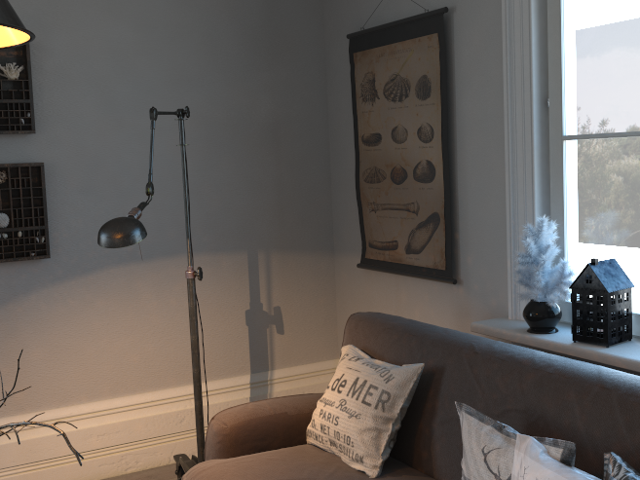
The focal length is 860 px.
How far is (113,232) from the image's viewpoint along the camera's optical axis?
8.69 ft

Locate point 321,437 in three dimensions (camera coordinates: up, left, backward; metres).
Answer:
(-0.67, -0.01, -2.92)

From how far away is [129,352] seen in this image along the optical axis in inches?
160

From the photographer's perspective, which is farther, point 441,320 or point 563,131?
point 441,320

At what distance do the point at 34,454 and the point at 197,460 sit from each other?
758mm

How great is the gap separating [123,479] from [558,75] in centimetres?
260

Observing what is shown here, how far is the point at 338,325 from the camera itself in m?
4.58

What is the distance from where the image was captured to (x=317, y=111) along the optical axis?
4455 mm

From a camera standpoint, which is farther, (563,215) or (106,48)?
(106,48)

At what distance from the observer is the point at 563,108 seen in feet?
10.0

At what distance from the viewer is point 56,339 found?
154 inches

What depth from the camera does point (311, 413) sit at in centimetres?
311

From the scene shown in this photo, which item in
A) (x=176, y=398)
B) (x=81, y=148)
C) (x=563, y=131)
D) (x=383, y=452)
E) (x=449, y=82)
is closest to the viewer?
(x=383, y=452)

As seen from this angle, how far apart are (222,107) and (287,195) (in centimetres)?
55

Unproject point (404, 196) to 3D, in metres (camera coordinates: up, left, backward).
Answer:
(0.20, -0.38, -3.85)

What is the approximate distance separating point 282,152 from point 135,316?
1.09m

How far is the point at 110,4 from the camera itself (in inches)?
155

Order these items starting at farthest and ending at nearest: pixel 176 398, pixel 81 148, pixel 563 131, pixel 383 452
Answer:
1. pixel 176 398
2. pixel 81 148
3. pixel 563 131
4. pixel 383 452

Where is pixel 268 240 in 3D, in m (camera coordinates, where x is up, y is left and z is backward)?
(0.00, 0.26, -4.37)

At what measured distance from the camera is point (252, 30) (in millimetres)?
4262

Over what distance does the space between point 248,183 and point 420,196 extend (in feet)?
3.17

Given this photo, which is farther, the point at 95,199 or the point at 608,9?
the point at 95,199

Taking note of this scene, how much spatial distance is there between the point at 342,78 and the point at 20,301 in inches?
72.4
